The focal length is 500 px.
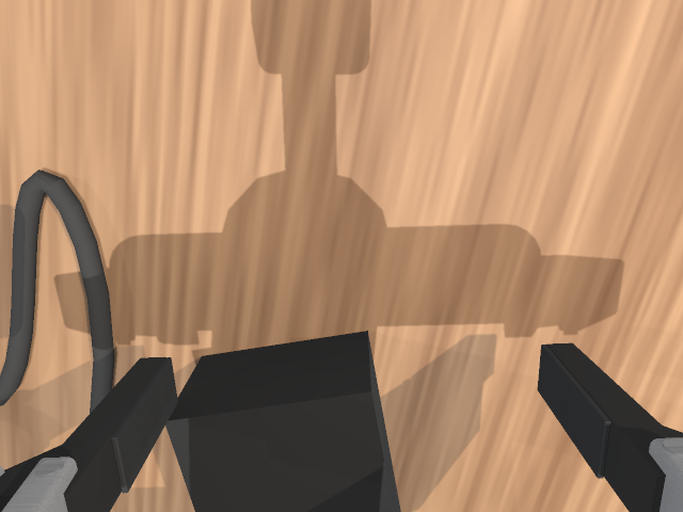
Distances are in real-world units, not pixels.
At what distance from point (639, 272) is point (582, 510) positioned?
0.095m

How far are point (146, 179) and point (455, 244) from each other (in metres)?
0.097

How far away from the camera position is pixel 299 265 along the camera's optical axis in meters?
0.159

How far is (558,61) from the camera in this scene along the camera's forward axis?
0.455 ft

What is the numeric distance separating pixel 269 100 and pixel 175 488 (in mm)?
146

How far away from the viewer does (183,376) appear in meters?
0.173

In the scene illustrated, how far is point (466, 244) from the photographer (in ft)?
0.512

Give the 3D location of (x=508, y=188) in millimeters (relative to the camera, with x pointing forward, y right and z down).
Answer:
(150, 50, -20)

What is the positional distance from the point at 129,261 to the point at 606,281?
0.501 feet

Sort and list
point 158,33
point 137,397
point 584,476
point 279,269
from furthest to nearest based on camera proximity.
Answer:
point 584,476 → point 279,269 → point 158,33 → point 137,397

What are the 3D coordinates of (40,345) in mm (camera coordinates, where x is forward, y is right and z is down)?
(171, -103, 31)

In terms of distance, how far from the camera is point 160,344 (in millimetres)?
170

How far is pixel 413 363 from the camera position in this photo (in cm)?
17.0

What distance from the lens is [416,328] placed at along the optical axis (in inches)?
6.51

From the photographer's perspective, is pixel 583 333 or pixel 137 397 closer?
pixel 137 397

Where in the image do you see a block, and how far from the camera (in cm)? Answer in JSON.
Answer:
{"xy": [285, 430], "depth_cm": 13.7}

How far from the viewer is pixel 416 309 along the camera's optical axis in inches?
6.43
